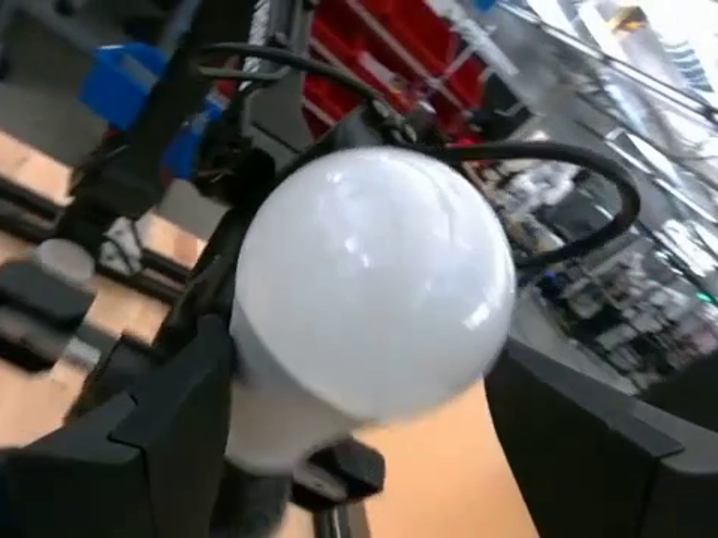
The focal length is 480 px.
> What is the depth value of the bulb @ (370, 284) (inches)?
Roughly 3.5 in from the viewpoint.
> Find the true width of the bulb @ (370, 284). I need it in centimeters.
About 5.5 cm across.
